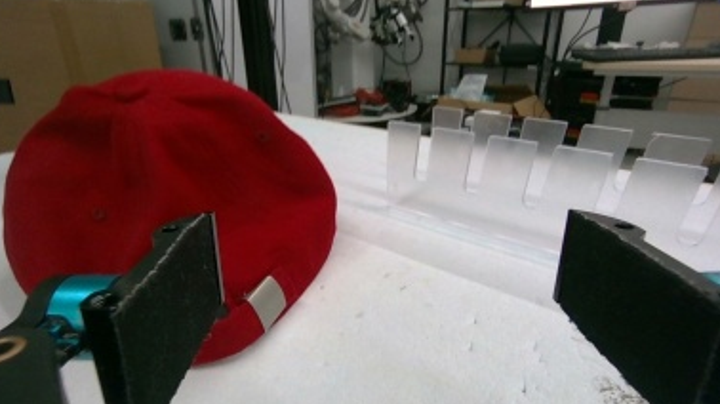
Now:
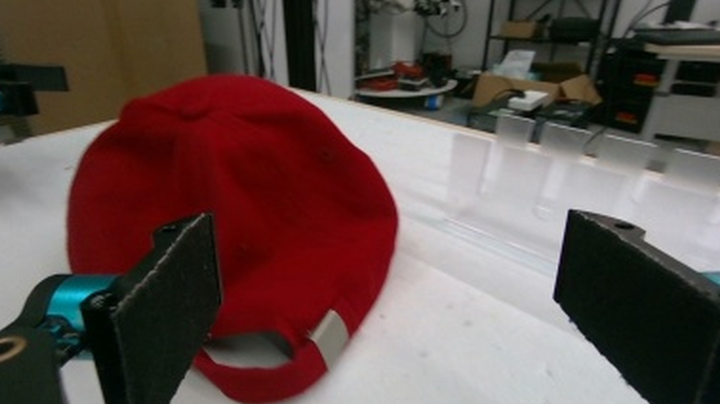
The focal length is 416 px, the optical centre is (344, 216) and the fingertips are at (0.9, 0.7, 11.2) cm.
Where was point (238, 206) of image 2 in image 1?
[175, 182]
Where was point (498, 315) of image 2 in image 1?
[431, 279]
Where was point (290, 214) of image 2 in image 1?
[228, 192]
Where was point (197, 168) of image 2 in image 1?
[133, 146]
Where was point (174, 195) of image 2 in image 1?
[112, 176]
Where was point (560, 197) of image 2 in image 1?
[490, 180]
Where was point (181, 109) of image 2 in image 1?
[117, 92]
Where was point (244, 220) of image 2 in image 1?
[181, 195]
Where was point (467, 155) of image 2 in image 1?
[401, 141]
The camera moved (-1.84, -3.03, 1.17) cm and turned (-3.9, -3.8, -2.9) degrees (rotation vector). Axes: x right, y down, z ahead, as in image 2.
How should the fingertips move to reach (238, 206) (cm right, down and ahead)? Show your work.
In image 1: (175, 182)
Lens distortion: small
With the camera's turn undone = (175, 182) rotated by (3.9, 3.8, 2.9) degrees = (208, 147)
Parallax in y = 147 − 206 = -59 px
Pixels from centre = 147 − 216 = -69 px
Depth = (focal length × move down − pixels from centre × move ahead) / parallax = (416 × (-3.03) − (-69) × 1.17) / (-59) = (-1260.48 − (-80.73)) / (-59) = -1179.75 / (-59) = 20.0 cm
Right of the camera = (x − centre x) × depth / focal length = (238 − 344) × 20.0 / 416 = -5.1 cm
Down from the camera = (y − centre y) × depth / focal length = (206 − 216) × 20.0 / 416 = -0.5 cm
Offset = (right, down, depth) − fingertips = (-5.1, -0.5, 20.0) − (0.9, 0.7, 11.2) = (-6.0, -1.2, 8.8) cm
Between the fingers? no
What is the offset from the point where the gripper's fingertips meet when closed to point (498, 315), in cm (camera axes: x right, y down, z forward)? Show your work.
In image 1: (431, 279)
Lens distortion: small
With the camera's turn undone = (431, 279) rotated by (3.9, 3.8, 2.9) degrees = (457, 256)
Parallax in y = 256 − 315 = -59 px
Pixels from centre = 256 − 216 = 40 px
Depth = (focal length × move down − pixels from centre × move ahead) / parallax = (416 × (-3.03) − 40 × 1.17) / (-59) = (-1260.48 − 46.8) / (-59) = -1307.28 / (-59) = 22.2 cm
Right of the camera = (x − centre x) × depth / focal length = (498 − 344) × 22.2 / 416 = 8.2 cm
Down from the camera = (y − centre y) × depth / focal length = (315 − 216) × 22.2 / 416 = 5.3 cm
Offset = (right, down, depth) − fingertips = (8.2, 5.3, 22.2) − (0.9, 0.7, 11.2) = (7.3, 4.6, 11.0) cm
Between the fingers? no
